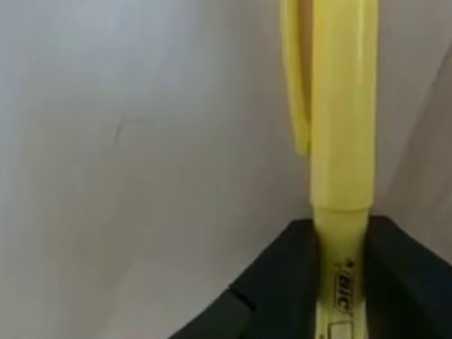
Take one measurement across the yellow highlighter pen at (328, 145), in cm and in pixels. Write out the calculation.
Actual size ~ 1.3 cm
Opposite edges: (296, 145), (375, 146)
Size in the image = sqrt((375 - 296)**2 + (146 - 145)**2) = 79 px
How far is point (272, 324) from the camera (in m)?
0.065
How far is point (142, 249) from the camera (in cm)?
10.0
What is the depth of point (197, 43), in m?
0.088
